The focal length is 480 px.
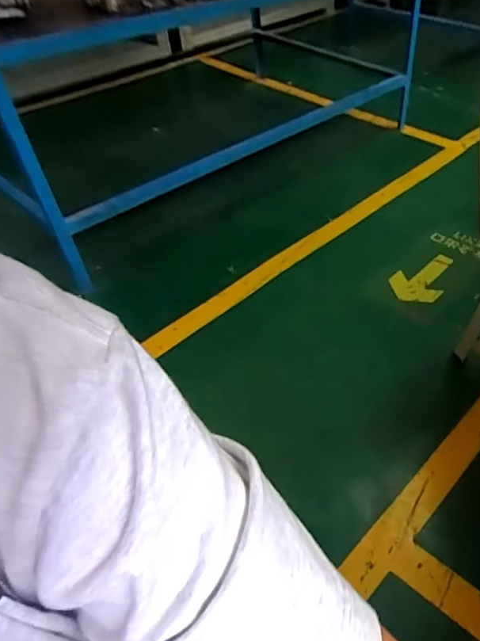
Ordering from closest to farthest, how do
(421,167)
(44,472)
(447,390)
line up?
(44,472)
(447,390)
(421,167)

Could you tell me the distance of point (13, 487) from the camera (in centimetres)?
15.7

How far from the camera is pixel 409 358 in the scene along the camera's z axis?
1.39 metres

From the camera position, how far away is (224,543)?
0.573 feet

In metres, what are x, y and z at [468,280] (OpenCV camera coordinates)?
(0.825, -0.144, 1.640)

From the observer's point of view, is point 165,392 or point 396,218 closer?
point 165,392

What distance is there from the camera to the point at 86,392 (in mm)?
171

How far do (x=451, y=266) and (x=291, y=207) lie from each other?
0.74 meters

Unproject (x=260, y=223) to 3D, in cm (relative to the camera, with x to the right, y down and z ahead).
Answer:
(10.0, -39.4, 205.8)

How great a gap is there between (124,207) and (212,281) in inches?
14.59

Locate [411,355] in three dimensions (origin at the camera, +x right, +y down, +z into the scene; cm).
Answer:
(52.6, 10.6, 139.5)

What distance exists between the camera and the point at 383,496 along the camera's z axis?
108.9 centimetres

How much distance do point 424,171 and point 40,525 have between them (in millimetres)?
2444

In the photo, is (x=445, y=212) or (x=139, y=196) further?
(x=445, y=212)

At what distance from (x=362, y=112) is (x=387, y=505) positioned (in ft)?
7.20

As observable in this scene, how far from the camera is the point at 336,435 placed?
127.5 cm

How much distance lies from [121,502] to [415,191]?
2.27m

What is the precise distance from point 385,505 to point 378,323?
0.62 meters

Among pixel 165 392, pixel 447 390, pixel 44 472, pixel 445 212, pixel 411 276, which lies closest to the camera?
pixel 44 472

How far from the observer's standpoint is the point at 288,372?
4.712 feet

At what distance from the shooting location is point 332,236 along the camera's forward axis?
192.5 cm

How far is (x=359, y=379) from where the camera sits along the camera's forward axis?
4.536ft
